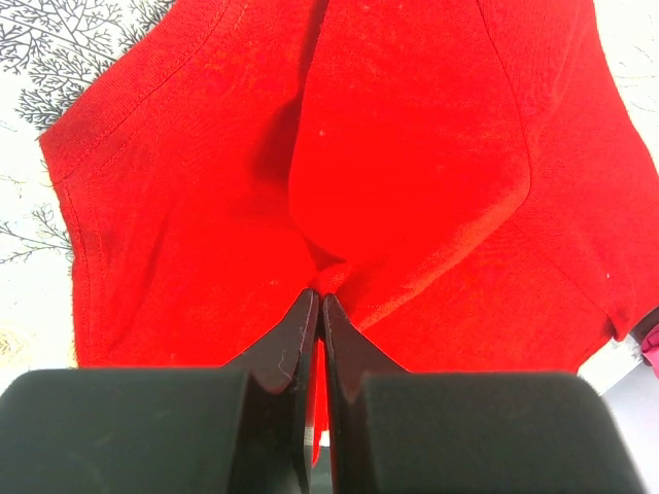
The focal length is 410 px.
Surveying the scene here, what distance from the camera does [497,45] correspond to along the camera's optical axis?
0.204m

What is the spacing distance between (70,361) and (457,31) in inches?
10.11

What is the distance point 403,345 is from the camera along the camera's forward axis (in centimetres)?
34.0

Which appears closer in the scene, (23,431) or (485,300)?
(23,431)

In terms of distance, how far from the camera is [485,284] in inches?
13.31

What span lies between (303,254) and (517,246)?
19.4 cm

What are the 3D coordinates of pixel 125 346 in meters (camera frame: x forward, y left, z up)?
(0.216, 0.106, -0.051)

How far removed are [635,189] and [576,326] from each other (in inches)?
7.59

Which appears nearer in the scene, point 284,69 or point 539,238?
point 284,69

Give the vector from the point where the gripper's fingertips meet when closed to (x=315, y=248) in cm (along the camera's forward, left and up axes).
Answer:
(7.8, 0.2, 1.9)

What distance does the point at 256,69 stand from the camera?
6.43 inches

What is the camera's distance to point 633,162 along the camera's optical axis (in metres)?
0.319

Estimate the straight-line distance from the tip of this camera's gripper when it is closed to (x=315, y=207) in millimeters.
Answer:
72

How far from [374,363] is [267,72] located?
0.133m

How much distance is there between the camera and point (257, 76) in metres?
0.165

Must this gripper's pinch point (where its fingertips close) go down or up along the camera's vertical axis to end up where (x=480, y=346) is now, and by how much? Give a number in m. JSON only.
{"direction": "down", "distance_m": 0.076}

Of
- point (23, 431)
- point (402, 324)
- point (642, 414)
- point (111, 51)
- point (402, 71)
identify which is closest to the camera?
point (23, 431)

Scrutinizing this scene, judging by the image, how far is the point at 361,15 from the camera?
0.549 ft

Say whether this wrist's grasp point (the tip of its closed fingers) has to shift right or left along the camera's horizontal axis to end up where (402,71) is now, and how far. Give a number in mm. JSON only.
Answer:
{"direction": "right", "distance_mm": 39}

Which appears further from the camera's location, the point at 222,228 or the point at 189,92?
the point at 222,228

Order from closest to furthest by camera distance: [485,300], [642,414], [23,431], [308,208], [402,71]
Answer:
1. [23,431]
2. [402,71]
3. [308,208]
4. [485,300]
5. [642,414]

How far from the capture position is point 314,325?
0.365 ft

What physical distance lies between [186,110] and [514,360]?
435 mm

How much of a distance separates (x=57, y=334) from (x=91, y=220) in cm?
7.0

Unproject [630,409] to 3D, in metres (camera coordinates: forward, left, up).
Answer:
(0.696, -0.540, -0.276)

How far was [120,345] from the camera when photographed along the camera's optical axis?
0.215 m

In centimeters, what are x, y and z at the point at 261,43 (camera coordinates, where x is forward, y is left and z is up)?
(15.9, 2.4, 8.2)
